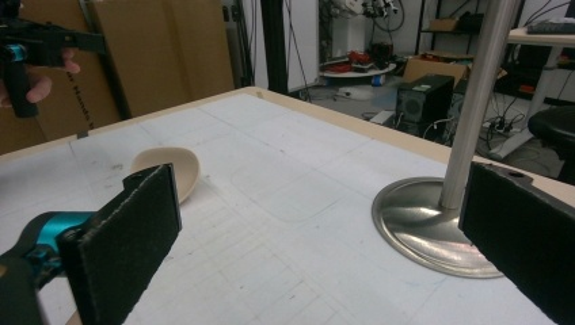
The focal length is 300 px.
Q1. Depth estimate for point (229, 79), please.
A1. about 2.10 m

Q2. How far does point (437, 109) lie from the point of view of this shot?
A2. about 1.68 m

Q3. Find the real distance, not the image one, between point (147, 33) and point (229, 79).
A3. about 0.61 m

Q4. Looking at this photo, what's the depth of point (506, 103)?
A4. about 2.27 m

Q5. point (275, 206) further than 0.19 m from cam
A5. yes

